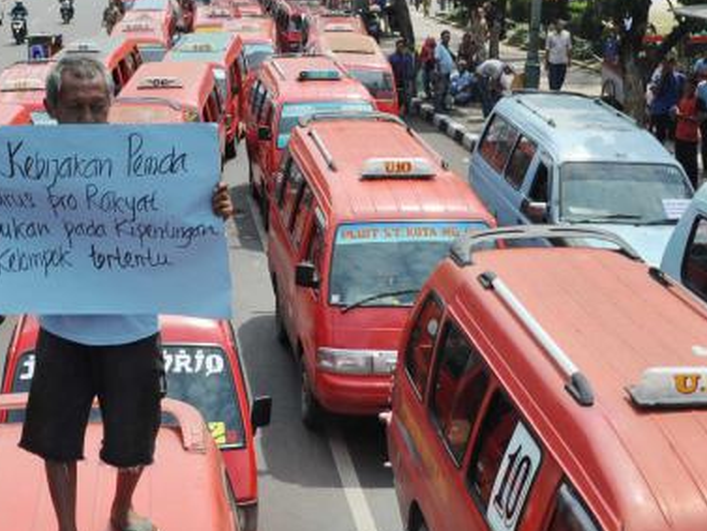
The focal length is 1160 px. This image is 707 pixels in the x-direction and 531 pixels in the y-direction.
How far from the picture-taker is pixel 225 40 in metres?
20.0

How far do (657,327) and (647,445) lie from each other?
1.22m

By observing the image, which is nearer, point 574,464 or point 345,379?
point 574,464

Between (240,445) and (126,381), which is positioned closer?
(126,381)

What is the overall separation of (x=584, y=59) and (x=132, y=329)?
89.1 feet

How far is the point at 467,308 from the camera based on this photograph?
18.6 feet

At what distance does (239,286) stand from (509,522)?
804 cm

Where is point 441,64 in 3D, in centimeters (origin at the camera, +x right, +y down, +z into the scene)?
(176, -402, 2314)

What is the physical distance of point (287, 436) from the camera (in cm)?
879

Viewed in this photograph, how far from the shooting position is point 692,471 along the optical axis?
155 inches

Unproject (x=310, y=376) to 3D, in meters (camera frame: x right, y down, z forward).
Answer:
(-0.32, 0.82, 8.60)

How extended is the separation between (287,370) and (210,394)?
346cm

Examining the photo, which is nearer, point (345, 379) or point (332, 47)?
point (345, 379)

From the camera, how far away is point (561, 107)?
478 inches

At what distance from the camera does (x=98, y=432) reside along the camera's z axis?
4.61 metres

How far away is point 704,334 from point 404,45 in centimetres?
1829

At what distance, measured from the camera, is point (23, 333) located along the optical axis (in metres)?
6.79

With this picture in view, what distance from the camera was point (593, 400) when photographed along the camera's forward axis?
14.3ft

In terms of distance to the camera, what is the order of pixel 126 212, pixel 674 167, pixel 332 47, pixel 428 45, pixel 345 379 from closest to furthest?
pixel 126 212, pixel 345 379, pixel 674 167, pixel 332 47, pixel 428 45

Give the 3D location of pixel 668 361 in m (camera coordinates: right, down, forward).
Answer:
(1.29, 0.39, 4.81)

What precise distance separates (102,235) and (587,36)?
43.3ft

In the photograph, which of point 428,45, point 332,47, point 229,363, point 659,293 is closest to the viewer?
point 659,293

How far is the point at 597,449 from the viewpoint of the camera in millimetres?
4083
